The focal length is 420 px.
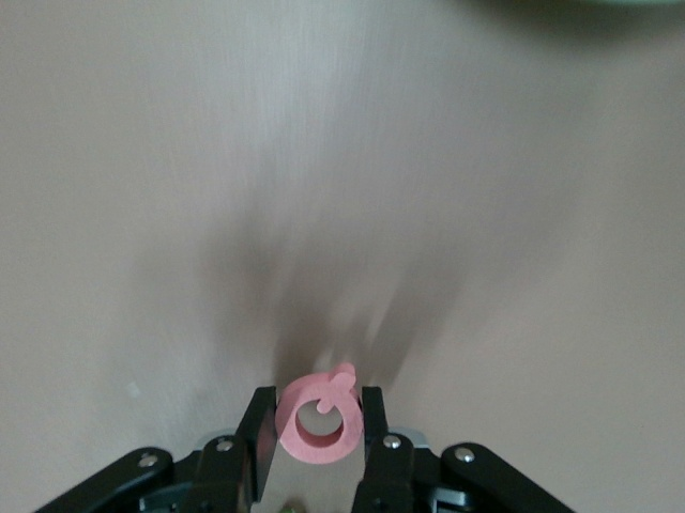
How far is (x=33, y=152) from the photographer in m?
0.152

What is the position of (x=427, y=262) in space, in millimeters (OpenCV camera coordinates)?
(34, 2, 171)

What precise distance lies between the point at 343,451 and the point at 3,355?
13.7 centimetres

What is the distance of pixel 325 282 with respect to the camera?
169mm

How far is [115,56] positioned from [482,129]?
14.1cm

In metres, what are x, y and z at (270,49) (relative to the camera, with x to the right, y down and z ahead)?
(-0.028, -0.078, 0.154)

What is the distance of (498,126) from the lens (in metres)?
0.165

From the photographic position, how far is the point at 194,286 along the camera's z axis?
0.538 feet

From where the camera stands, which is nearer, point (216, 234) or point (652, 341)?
point (216, 234)

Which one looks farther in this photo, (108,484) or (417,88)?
(417,88)

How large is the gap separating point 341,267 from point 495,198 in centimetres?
6.9

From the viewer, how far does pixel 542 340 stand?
0.181 m

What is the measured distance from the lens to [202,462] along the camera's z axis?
10.8 centimetres

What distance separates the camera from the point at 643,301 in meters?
0.183

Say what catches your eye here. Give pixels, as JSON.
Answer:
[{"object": "red ring-shaped letter", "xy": [291, 425]}]

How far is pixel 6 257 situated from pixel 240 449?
0.120 metres

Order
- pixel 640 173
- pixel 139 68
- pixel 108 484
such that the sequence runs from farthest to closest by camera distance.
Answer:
pixel 640 173
pixel 139 68
pixel 108 484

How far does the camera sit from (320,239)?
16.6cm
